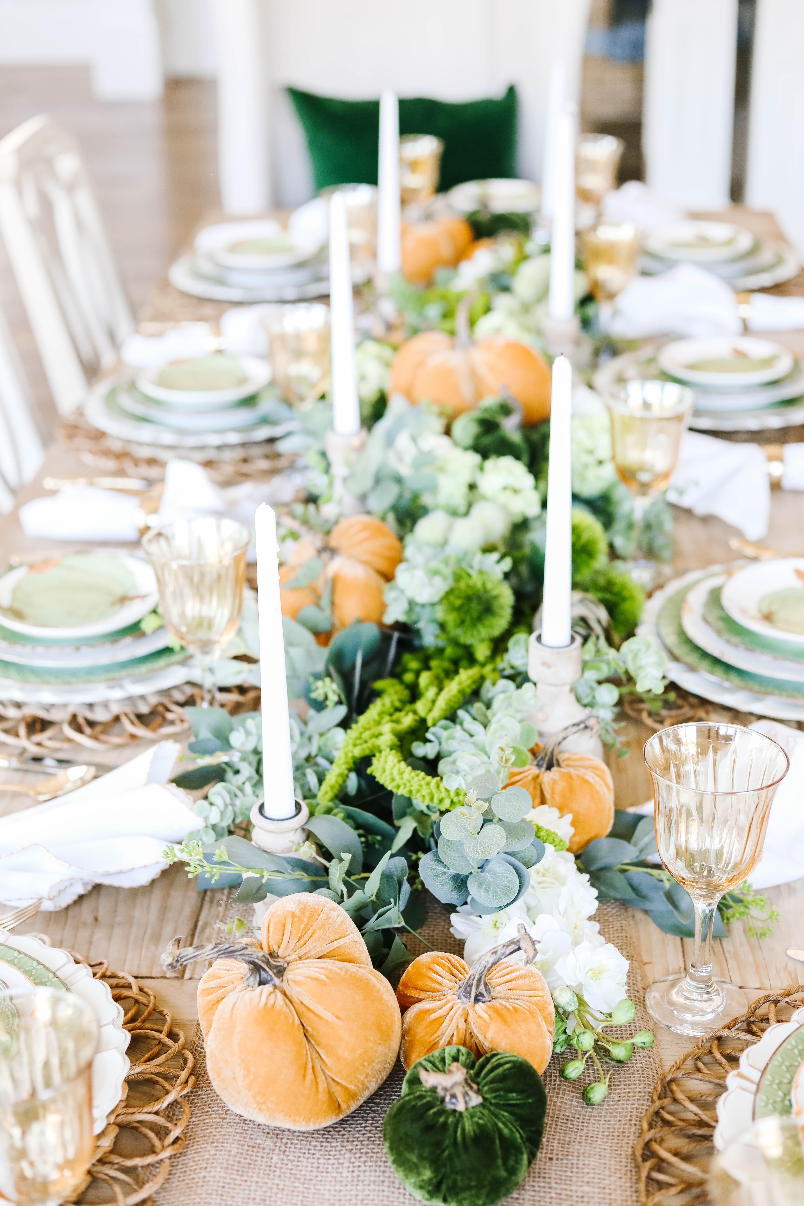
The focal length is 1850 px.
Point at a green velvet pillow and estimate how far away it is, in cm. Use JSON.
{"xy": [443, 118], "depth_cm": 373.4}
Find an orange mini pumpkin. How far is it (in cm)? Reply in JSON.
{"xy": [295, 1016], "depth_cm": 120.3}
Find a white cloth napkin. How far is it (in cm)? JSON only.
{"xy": [125, 508], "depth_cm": 196.2}
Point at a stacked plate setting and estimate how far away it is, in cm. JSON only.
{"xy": [191, 403], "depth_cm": 224.9}
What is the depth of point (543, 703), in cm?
144.4
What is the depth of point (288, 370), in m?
2.085
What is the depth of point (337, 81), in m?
3.875
